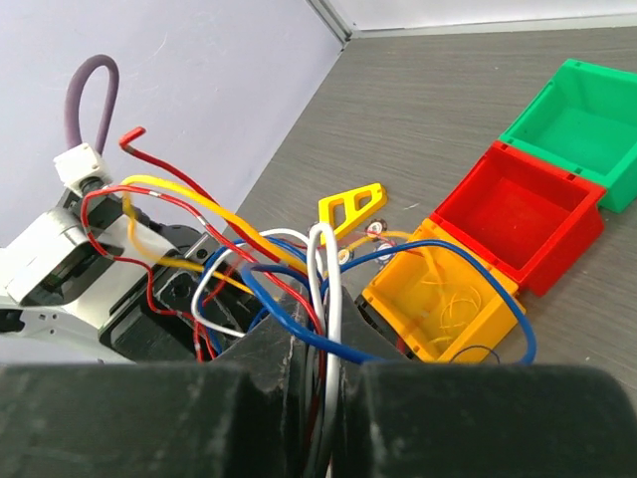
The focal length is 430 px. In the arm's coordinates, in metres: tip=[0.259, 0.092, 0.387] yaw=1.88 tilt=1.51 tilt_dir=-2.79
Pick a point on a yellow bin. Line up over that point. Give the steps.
Yellow bin: pixel (444, 309)
Spot straight below the gripper: (564, 448)
Offset right in the image ≈ -0.091 m
Offset up in the image ≈ 0.166 m
Image right, in the arm's axes = (cos(yaw), sin(yaw)) = (cos(1.88), sin(1.88)) = (-0.304, 0.953)
Image up, in the arm's axes = (-sin(yaw), cos(yaw)) = (-0.953, -0.304)
Move = offset right × image right + offset up × image up = -0.091 × (-0.304, 0.953) + 0.166 × (-0.953, -0.304) = (-0.131, -0.137) m
Target = tip + move = (0.259, 0.092) + (-0.131, -0.137) = (0.128, -0.045) m
Length of the move = √((-0.131)² + (-0.137)²) = 0.190 m
Lined up before the move (within 0.02 m)? 0.190 ≥ 0.02, so no
